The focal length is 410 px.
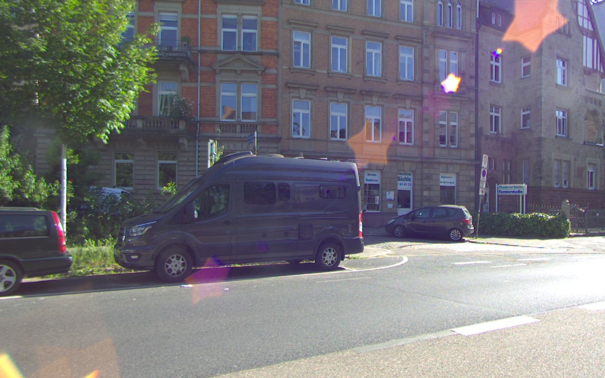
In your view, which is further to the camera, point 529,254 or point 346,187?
point 529,254

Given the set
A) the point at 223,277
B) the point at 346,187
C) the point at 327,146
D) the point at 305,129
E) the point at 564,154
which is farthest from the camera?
the point at 564,154

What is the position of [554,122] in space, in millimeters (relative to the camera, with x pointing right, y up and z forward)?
(18201, 4612, 29743)

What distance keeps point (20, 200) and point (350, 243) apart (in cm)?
1087

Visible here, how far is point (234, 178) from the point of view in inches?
360

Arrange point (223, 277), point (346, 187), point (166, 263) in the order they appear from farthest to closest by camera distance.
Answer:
point (346, 187) > point (223, 277) > point (166, 263)

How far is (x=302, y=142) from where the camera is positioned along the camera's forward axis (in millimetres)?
24398

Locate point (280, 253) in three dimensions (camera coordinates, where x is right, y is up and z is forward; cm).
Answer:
(-50, -144, 957)

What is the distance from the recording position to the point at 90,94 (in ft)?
31.0

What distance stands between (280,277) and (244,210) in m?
1.64

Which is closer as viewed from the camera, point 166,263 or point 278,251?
point 166,263

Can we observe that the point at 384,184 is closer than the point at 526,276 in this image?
No

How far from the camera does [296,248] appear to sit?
9.85 metres

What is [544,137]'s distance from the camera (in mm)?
28652

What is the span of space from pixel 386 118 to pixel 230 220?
19013mm

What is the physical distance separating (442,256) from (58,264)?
426 inches

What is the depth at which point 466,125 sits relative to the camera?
27679mm

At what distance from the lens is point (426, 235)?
68.1ft

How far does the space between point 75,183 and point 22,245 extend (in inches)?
309

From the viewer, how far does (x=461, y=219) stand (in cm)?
1911

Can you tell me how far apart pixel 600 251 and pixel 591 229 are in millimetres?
10217

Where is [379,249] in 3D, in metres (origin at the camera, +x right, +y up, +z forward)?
(2.84, -2.14, 15.14)

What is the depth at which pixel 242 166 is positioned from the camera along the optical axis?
931 centimetres
